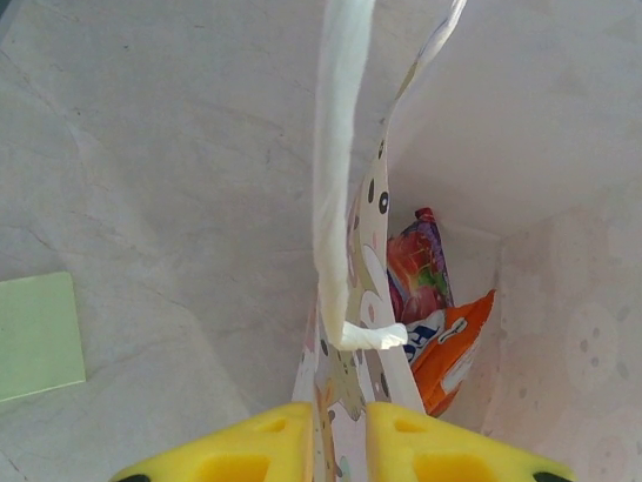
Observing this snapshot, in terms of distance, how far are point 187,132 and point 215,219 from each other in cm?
7.8

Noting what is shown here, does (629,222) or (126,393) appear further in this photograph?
(126,393)

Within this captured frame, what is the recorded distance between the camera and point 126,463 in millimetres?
309

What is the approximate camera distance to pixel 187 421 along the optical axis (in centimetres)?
32.4

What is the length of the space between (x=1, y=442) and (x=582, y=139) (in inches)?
15.13

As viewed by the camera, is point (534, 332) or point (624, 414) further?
point (534, 332)

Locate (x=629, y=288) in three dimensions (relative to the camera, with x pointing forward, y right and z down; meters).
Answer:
(0.234, 0.161, 0.025)

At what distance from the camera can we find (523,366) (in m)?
0.304

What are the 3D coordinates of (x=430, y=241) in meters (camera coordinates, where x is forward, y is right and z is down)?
(0.336, 0.080, 0.001)

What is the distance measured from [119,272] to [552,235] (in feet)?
0.998

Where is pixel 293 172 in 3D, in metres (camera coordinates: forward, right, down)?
(0.395, -0.023, -0.058)

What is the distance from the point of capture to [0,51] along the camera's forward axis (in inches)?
14.52

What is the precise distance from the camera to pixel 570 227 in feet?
0.918

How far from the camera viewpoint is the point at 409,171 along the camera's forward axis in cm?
30.6

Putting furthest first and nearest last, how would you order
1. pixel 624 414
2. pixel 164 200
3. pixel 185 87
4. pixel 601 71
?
pixel 185 87 > pixel 164 200 > pixel 624 414 > pixel 601 71

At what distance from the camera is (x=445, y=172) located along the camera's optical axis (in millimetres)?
292

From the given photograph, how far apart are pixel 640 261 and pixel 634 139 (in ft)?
0.212

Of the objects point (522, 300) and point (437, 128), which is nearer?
point (437, 128)

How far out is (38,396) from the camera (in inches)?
12.15

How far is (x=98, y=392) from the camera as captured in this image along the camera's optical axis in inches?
12.49

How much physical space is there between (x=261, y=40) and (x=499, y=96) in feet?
0.916

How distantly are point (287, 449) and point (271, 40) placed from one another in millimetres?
420

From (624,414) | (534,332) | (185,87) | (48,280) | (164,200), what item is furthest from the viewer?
(185,87)
